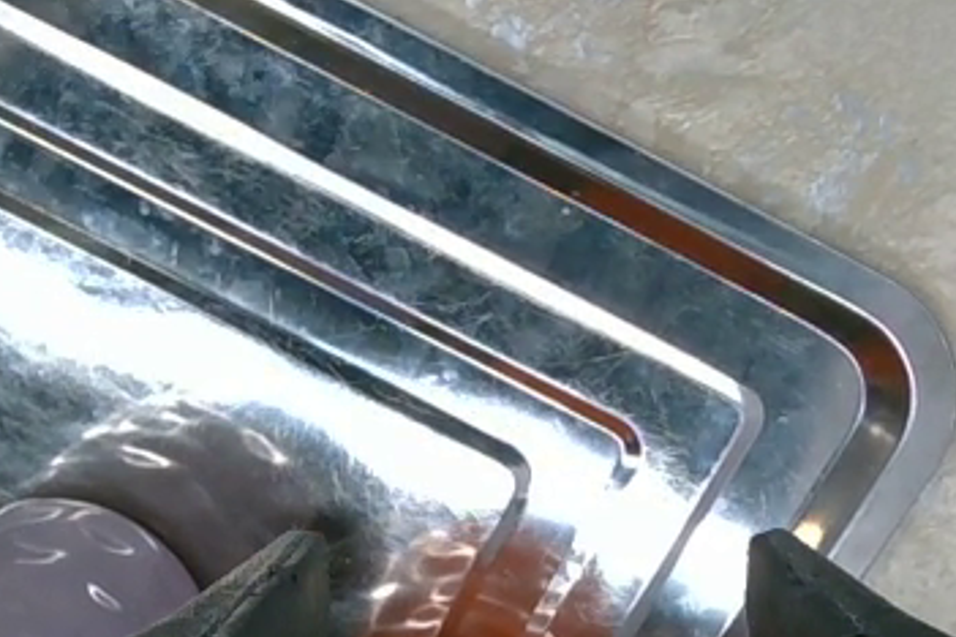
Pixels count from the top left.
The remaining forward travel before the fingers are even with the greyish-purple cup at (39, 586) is 5.0 cm.
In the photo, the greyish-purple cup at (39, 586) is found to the left of the gripper.
